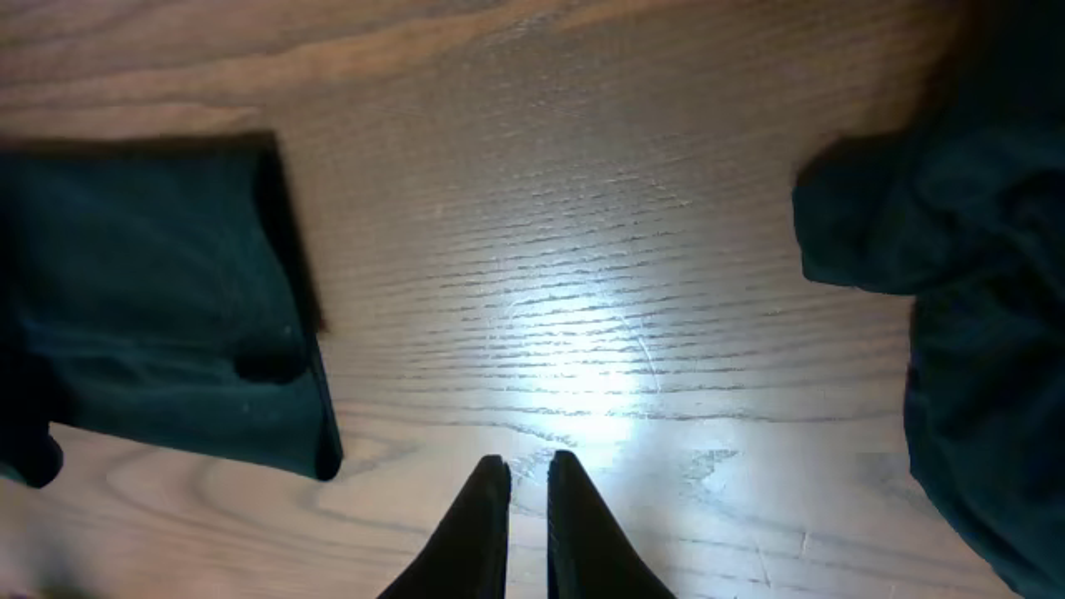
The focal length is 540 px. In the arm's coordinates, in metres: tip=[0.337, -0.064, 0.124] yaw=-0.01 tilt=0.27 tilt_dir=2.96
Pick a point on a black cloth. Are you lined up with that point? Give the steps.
Black cloth: at (160, 318)
Where the gripper would land: (619, 262)
Offset right in the picture ~ -0.243 m
Offset up in the picture ~ -0.053 m
Picture right, in the arm's axes = (cos(yaw), sin(yaw)) = (cos(-0.01), sin(-0.01)) = (1.000, -0.010)
Picture up, in the arm's axes = (-sin(yaw), cos(yaw)) = (0.010, 1.000)
Move = offset right * picture right + offset up * picture up = -0.243 * (1.000, -0.010) + (-0.053) * (0.010, 1.000) = (-0.244, -0.051) m
New position = tip + move = (0.337, -0.064) + (-0.244, -0.051) = (0.093, -0.115) m
Length of the move = sqrt((-0.244)**2 + (-0.051)**2) = 0.249 m
Lined up (within 0.02 m)? 0.249 >= 0.02, so no
